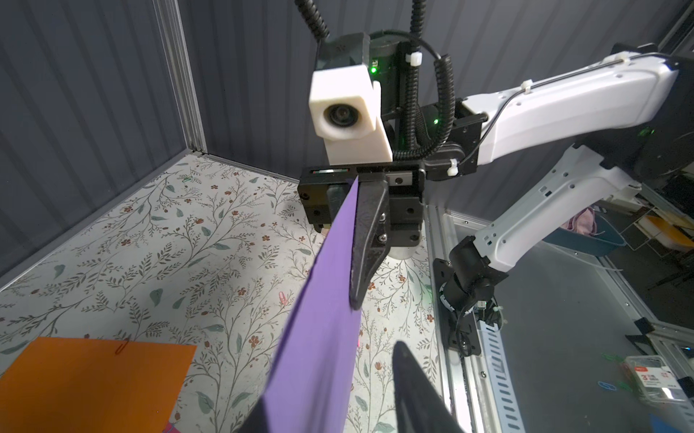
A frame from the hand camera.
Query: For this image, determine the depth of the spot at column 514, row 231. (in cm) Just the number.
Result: 38.1
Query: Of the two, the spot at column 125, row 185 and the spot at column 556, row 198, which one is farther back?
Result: spot at column 125, row 185
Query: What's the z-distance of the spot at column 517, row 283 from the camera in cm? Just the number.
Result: 59.1
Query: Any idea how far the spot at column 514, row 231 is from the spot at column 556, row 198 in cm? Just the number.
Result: 6.9
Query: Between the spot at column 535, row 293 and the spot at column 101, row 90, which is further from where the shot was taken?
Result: spot at column 535, row 293
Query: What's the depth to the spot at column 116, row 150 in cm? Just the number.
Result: 54.1
